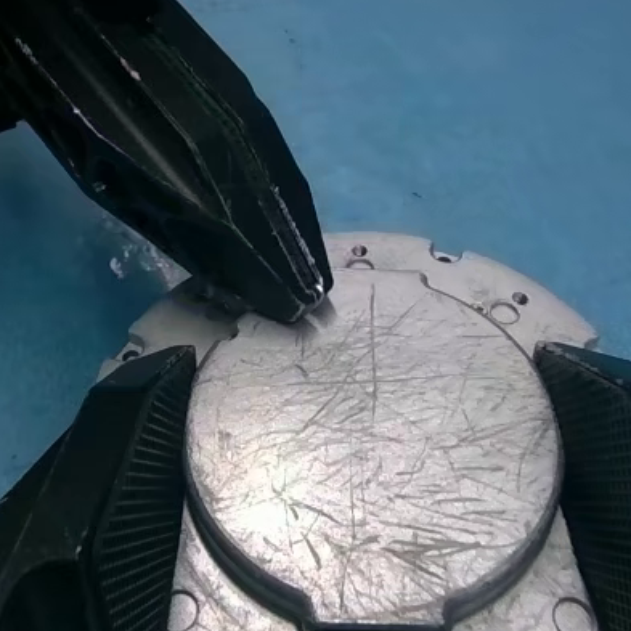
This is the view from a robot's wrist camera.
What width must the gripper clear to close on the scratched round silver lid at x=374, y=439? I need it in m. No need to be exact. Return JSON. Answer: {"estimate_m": 0.05}
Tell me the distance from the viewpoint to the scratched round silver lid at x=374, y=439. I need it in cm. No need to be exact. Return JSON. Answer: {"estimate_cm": 9}
